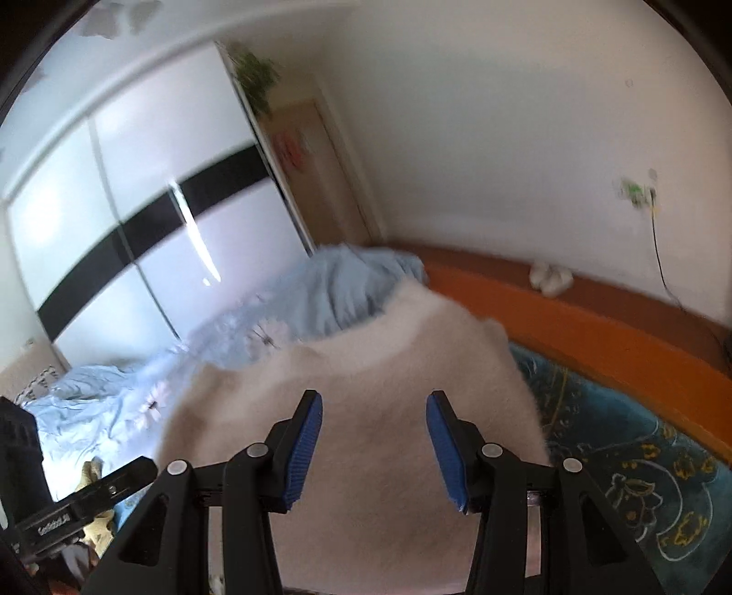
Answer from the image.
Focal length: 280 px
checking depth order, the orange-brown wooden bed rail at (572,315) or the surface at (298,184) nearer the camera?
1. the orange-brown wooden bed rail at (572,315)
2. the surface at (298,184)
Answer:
1. the orange-brown wooden bed rail at (572,315)
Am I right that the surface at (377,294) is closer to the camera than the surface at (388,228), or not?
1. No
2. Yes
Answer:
2. Yes
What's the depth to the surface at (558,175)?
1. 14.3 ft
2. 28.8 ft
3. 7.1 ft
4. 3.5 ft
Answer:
4. 3.5 ft
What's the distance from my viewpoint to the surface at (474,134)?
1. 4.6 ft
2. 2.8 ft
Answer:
1. 4.6 ft
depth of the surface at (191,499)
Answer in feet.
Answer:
0.2 ft.
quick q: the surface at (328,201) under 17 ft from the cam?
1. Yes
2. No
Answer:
1. Yes
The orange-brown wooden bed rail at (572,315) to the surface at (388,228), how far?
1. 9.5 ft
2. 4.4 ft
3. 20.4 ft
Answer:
1. 9.5 ft
